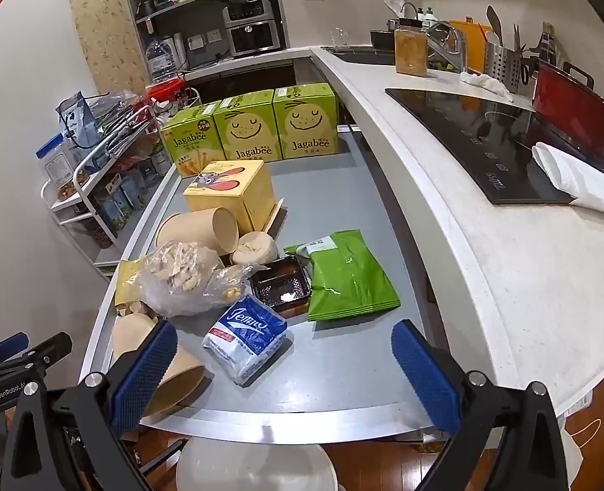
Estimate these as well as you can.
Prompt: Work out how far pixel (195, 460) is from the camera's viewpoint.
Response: I'd estimate 0.329m.

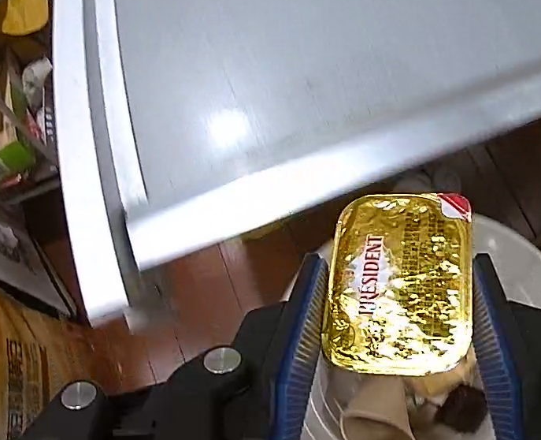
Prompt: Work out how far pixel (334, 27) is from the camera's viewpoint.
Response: I'd estimate 0.218m.

